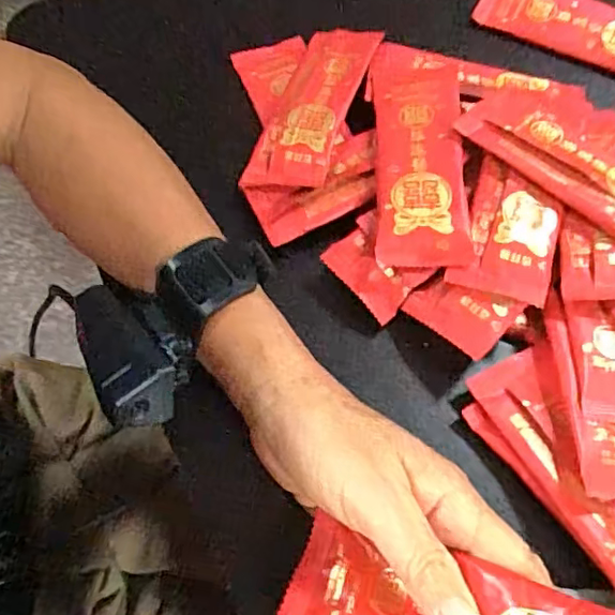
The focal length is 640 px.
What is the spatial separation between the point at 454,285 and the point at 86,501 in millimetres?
305

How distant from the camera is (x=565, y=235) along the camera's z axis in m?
0.322

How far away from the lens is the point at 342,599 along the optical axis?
0.842ft

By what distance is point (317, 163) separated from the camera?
1.160 ft

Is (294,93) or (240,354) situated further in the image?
(294,93)

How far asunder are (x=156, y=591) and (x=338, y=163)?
334 millimetres

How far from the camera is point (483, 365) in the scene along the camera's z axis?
0.322m

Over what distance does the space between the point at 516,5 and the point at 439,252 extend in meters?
0.223

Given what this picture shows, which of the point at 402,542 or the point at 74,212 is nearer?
the point at 402,542

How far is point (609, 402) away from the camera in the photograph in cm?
29.6

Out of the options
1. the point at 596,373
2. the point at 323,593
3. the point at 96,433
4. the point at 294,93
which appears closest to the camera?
the point at 323,593

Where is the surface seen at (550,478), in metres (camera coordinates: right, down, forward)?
(0.109, 0.077, 0.288)

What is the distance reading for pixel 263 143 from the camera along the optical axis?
371 mm

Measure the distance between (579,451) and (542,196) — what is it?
0.128m

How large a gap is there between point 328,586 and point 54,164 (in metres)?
0.236

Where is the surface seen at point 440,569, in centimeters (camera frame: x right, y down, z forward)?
(4.9, 9.6, 23.4)

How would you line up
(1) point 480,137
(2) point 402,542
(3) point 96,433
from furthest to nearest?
(3) point 96,433 → (1) point 480,137 → (2) point 402,542

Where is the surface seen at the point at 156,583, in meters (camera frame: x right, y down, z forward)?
(-0.111, 0.203, 0.471)

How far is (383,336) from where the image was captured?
1.096ft

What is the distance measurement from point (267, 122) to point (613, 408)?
0.805 ft

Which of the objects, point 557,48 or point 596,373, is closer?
point 596,373

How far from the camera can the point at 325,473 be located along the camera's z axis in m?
0.246

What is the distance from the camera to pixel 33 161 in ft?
1.051
